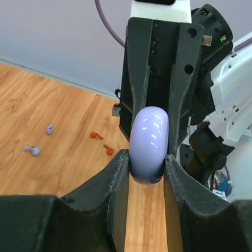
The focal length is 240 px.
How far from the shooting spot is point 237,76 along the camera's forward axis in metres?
0.348

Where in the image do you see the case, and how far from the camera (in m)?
[149,139], 0.129 m

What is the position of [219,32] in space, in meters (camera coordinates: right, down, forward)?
(0.108, -0.109, 0.268)

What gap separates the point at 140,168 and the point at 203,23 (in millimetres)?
215

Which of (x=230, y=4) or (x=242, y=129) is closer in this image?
(x=242, y=129)

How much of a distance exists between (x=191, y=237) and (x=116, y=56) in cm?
74.7

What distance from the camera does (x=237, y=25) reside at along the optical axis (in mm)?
637

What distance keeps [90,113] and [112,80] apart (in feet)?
0.657

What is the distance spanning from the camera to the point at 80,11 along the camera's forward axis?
69.0 cm

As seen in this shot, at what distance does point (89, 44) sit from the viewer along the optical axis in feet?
2.449

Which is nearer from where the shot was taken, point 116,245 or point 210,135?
point 116,245

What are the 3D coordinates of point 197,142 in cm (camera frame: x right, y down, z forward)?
(15.4, 3.6, 50.4)

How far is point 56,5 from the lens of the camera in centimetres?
69.1

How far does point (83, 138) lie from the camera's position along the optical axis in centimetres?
58.7

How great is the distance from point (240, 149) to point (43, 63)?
0.699 meters

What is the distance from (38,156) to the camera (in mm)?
515

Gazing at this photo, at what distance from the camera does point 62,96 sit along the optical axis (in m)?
0.685
